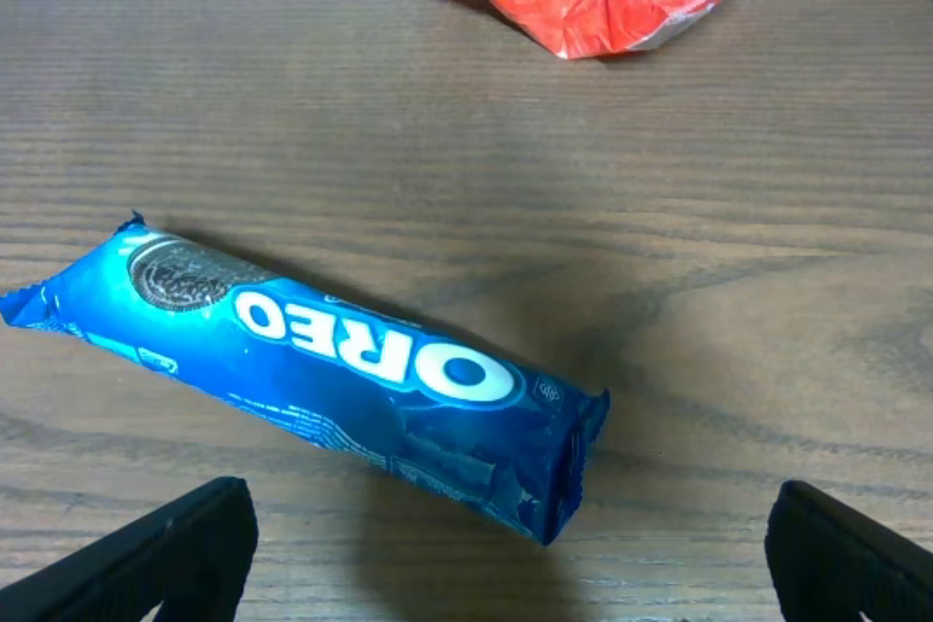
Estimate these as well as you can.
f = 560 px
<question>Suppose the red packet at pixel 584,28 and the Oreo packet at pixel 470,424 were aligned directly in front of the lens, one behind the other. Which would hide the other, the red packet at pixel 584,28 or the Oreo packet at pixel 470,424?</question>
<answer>the Oreo packet</answer>
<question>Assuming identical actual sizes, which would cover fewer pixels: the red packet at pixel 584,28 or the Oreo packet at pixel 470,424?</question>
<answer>the red packet</answer>
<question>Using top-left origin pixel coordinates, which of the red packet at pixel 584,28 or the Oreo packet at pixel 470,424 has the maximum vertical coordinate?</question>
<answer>the Oreo packet</answer>
